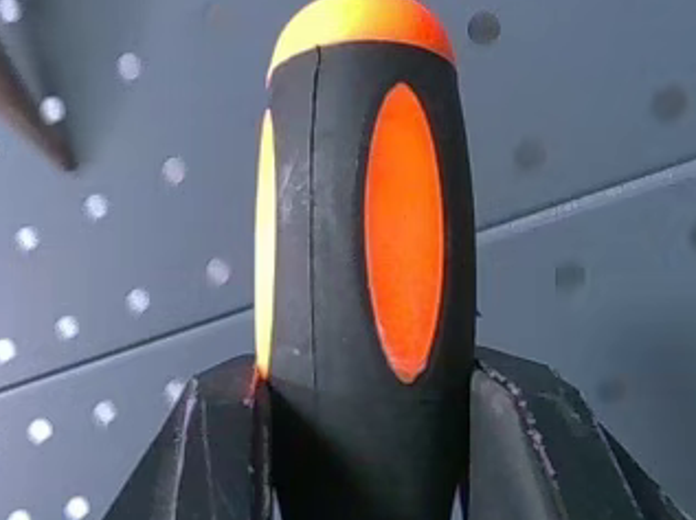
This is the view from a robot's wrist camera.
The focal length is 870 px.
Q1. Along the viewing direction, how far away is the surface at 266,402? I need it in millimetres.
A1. 87 mm.

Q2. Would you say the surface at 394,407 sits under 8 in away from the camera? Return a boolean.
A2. True

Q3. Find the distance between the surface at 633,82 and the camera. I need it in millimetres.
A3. 173 mm.

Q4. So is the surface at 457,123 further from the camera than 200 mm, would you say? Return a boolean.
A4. False

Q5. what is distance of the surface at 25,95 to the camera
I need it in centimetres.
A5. 21.5 cm.

